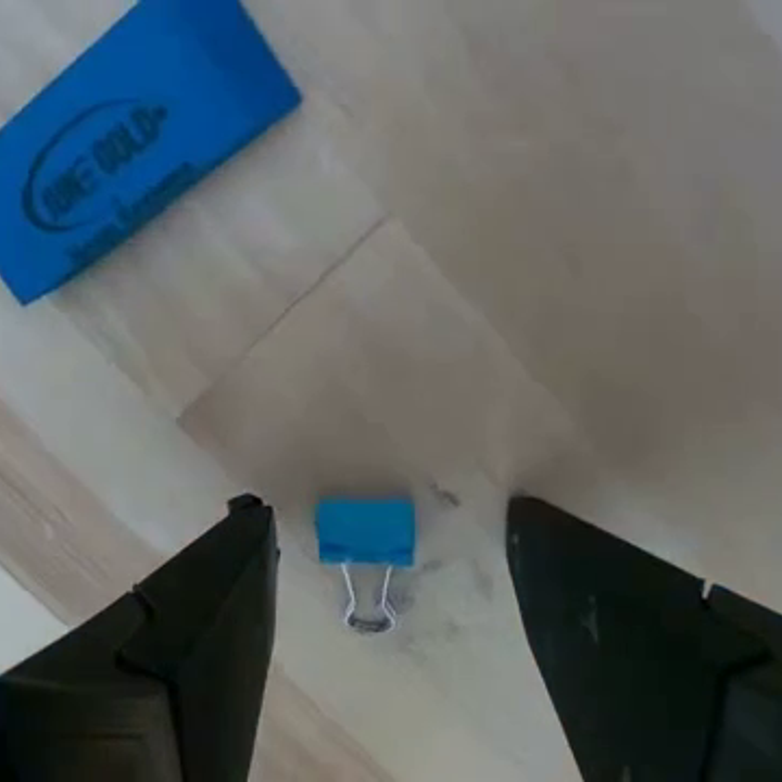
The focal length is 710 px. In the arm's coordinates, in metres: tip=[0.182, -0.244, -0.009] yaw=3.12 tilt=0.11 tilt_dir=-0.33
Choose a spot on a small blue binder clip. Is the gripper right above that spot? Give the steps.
Small blue binder clip: at (366, 535)
Going straight down, the gripper lands at: (390, 520)
Gap right in the picture ≈ -0.004 m
Gap up in the picture ≈ -0.002 m
Picture right, in the arm's axes = (cos(yaw), sin(yaw)) = (cos(3.12), sin(3.12)) = (-1.000, 0.022)
Picture up, in the arm's axes = (-sin(yaw), cos(yaw)) = (-0.022, -1.000)
Move = gap right × picture right + gap up × picture up = -0.004 × (-1.000, 0.022) + (-0.002) × (-0.022, -1.000) = (0.004, 0.002) m
New position = tip + move = (0.182, -0.244) + (0.004, 0.002) = (0.186, -0.242) m
Length of the move = √(0.004² + 0.002²) = 0.004 m
Lined up (within 0.02 m)? 0.004 < 0.02, so yes
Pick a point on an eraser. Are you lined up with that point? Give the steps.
Eraser: at (122, 148)
Going straight down, the gripper lands at: (390, 520)
Gap right in the picture ≈ -0.036 m
Gap up in the picture ≈ 0.055 m
Picture right, in the arm's axes = (cos(yaw), sin(yaw)) = (cos(3.12), sin(3.12)) = (-1.000, 0.022)
Picture up, in the arm's axes = (-sin(yaw), cos(yaw)) = (-0.022, -1.000)
Move = gap right × picture right + gap up × picture up = -0.036 × (-1.000, 0.022) + 0.055 × (-0.022, -1.000) = (0.035, -0.056) m
New position = tip + move = (0.182, -0.244) + (0.035, -0.056) = (0.217, -0.300) m
Length of the move = √(0.035² + (-0.056)²) = 0.066 m
Lined up (within 0.02 m)? 0.066 ≥ 0.02, so no
